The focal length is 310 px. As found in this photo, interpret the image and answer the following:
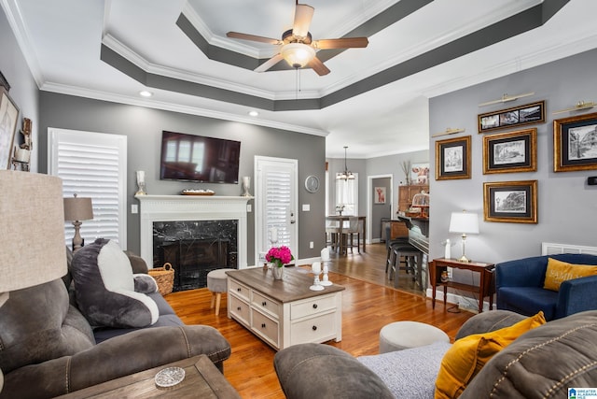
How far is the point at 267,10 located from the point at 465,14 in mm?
1877

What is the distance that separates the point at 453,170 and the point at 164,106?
4.11 meters

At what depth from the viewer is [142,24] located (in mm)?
2904

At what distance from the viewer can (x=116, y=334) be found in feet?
5.77

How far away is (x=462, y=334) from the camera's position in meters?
1.49

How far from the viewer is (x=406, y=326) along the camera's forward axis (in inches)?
80.0

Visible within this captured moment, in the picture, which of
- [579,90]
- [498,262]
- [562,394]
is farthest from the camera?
[498,262]

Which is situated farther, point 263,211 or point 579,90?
point 263,211

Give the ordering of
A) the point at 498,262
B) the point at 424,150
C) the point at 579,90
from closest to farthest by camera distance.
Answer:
the point at 579,90, the point at 498,262, the point at 424,150

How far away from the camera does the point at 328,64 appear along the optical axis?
399 centimetres

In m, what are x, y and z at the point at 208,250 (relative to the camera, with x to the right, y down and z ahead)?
(-1.41, 0.80, 4.82)

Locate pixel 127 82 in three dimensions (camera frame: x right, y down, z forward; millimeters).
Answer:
(-2077, -1415, 3738)

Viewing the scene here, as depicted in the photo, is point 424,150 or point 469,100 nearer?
point 469,100

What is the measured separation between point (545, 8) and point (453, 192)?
2.02m

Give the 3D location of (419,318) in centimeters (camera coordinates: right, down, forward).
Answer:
(134, 132, 343)

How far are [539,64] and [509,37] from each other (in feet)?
2.10

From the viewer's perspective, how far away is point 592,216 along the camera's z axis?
9.30 ft

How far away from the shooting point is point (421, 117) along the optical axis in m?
5.50

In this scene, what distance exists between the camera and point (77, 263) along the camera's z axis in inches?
70.8

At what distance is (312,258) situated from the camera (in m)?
6.13

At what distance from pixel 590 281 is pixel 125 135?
517 centimetres

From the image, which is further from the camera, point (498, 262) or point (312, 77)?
point (312, 77)

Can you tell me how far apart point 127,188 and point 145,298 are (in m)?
2.85
